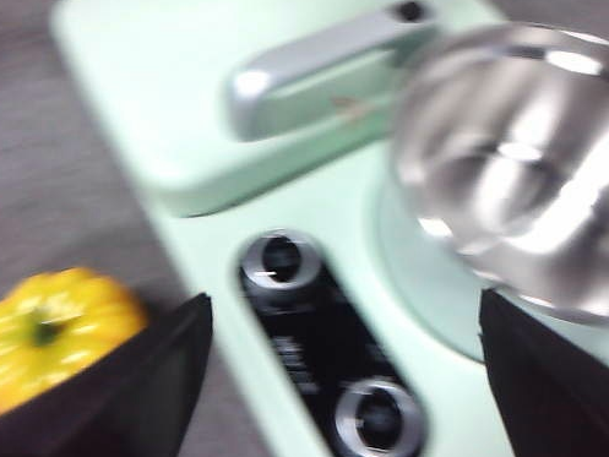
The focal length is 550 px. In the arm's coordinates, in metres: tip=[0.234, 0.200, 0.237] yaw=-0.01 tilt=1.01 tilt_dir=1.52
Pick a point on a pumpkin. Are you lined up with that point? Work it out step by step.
Pumpkin: at (47, 333)
Where the gripper would land if it went straight down: (317, 450)
Gap right in the image ≈ -0.134 m
Gap up in the image ≈ 0.050 m
Image right, in the arm's axes = (cos(yaw), sin(yaw)) = (cos(-0.01), sin(-0.01)) = (1.000, -0.010)
Image up, in the arm's axes = (-sin(yaw), cos(yaw)) = (0.010, 1.000)
Move = gap right · image right + gap up · image up = -0.134 · (1.000, -0.010) + 0.050 · (0.010, 1.000) = (-0.134, 0.051) m
Target = tip + move = (0.234, 0.200) + (-0.134, 0.051) = (0.100, 0.251) m
Length of the move = √((-0.134)² + 0.051²) = 0.143 m
Lined up (within 0.02 m)? 0.143 ≥ 0.02, so no
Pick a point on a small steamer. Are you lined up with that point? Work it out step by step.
Small steamer: at (556, 172)
Where the gripper would land if it went straight down: (317, 450)
Gap right in the image ≈ 0.119 m
Gap up in the image ≈ 0.127 m
Image right, in the arm's axes = (cos(yaw), sin(yaw)) = (cos(-0.01), sin(-0.01)) = (1.000, -0.010)
Image up, in the arm's axes = (-sin(yaw), cos(yaw)) = (0.010, 1.000)
Move = gap right · image right + gap up · image up = 0.119 · (1.000, -0.010) + 0.127 · (0.010, 1.000) = (0.120, 0.126) m
Target = tip + move = (0.234, 0.200) + (0.120, 0.126) = (0.354, 0.326) m
Length of the move = √(0.120² + 0.126²) = 0.174 m
Lined up (within 0.02 m)? 0.174 ≥ 0.02, so no
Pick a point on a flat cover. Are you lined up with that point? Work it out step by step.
Flat cover: at (200, 44)
Where the gripper would land if it went straight down: (317, 450)
Gap right in the image ≈ -0.080 m
Gap up in the image ≈ 0.209 m
Image right, in the arm's axes = (cos(yaw), sin(yaw)) = (cos(-0.01), sin(-0.01)) = (1.000, -0.010)
Image up, in the arm's axes = (-sin(yaw), cos(yaw)) = (0.010, 1.000)
Move = gap right · image right + gap up · image up = -0.080 · (1.000, -0.010) + 0.209 · (0.010, 1.000) = (-0.078, 0.210) m
Target = tip + move = (0.234, 0.200) + (-0.078, 0.210) = (0.156, 0.410) m
Length of the move = √((-0.078)² + 0.210²) = 0.224 m
Lined up (within 0.02 m)? 0.224 ≥ 0.02, so no
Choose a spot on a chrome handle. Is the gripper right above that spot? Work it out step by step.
Chrome handle: at (320, 48)
Where the gripper would land if it went straight down: (317, 450)
Gap right in the image ≈ -0.009 m
Gap up in the image ≈ 0.176 m
Image right, in the arm's axes = (cos(yaw), sin(yaw)) = (cos(-0.01), sin(-0.01)) = (1.000, -0.010)
Image up, in the arm's axes = (-sin(yaw), cos(yaw)) = (0.010, 1.000)
Move = gap right · image right + gap up · image up = -0.009 · (1.000, -0.010) + 0.176 · (0.010, 1.000) = (-0.007, 0.176) m
Target = tip + move = (0.234, 0.200) + (-0.007, 0.176) = (0.227, 0.376) m
Length of the move = √((-0.007)² + 0.176²) = 0.176 m
Lined up (within 0.02 m)? 0.176 ≥ 0.02, so no
